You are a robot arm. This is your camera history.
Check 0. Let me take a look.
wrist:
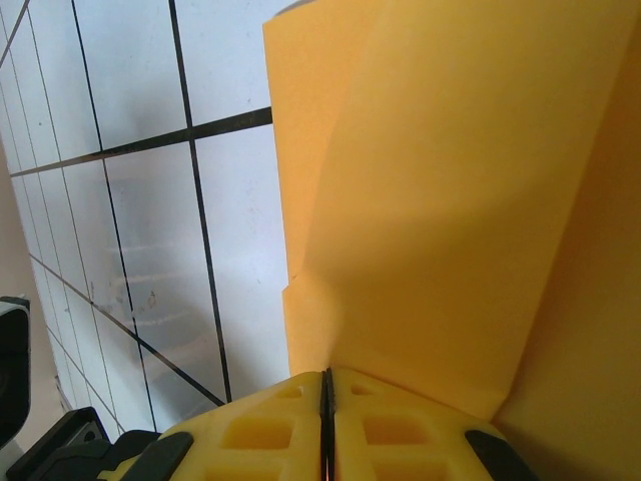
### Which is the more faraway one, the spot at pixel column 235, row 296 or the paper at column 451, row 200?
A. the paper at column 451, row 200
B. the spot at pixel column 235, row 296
B

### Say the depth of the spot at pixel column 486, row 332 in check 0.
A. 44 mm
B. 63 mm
B

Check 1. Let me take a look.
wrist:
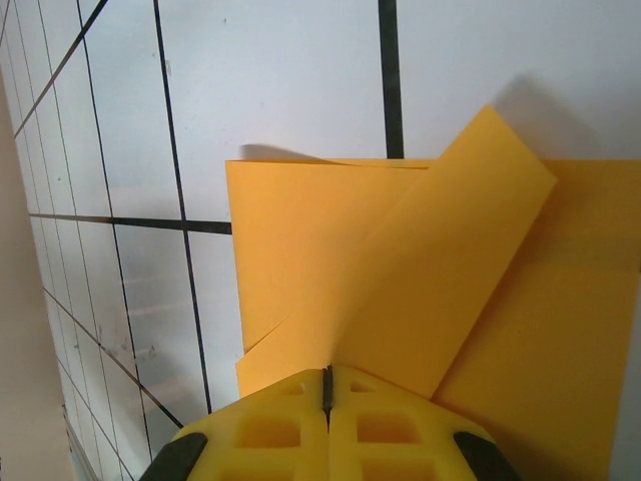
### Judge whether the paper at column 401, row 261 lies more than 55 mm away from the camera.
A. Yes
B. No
A

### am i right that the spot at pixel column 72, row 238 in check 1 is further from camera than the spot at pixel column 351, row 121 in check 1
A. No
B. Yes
B

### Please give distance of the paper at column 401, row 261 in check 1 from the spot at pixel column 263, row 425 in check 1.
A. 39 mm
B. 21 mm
A

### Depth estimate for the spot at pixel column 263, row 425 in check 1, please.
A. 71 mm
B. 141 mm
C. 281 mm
A

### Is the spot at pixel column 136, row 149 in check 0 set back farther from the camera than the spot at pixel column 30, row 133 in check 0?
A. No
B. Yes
A

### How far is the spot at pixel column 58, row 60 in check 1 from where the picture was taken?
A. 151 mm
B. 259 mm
B

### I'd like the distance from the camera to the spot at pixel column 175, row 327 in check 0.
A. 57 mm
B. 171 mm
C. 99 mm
B

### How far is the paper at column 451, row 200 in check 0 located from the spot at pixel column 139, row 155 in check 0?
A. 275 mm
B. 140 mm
B

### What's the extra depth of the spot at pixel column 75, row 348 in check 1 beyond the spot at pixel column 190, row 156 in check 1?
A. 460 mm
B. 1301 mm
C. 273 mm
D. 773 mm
C

